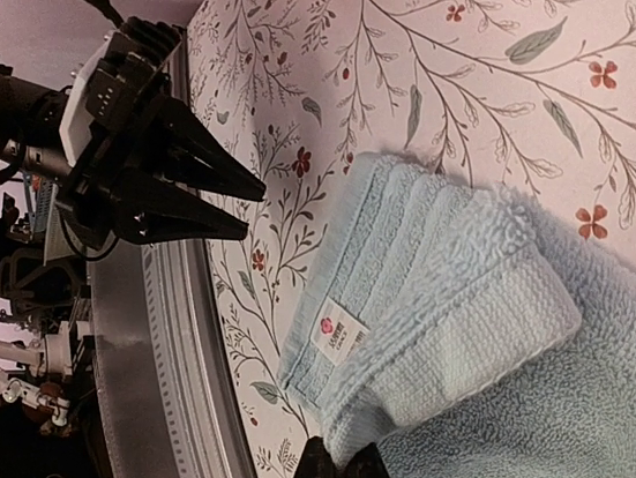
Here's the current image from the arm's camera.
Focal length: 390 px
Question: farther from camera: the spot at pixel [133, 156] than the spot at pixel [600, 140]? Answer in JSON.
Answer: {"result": true}

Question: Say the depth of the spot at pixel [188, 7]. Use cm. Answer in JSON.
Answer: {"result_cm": 50.3}

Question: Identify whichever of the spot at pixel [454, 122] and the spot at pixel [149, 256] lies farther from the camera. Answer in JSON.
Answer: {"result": "spot at pixel [149, 256]"}

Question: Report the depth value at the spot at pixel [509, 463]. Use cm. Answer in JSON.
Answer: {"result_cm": 11.7}

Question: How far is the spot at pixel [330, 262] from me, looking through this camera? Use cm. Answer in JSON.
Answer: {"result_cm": 21.3}

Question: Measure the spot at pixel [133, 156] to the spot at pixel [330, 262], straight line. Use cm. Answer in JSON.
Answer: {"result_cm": 12.4}

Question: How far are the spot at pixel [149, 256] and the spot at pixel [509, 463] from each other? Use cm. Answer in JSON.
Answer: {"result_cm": 43.6}

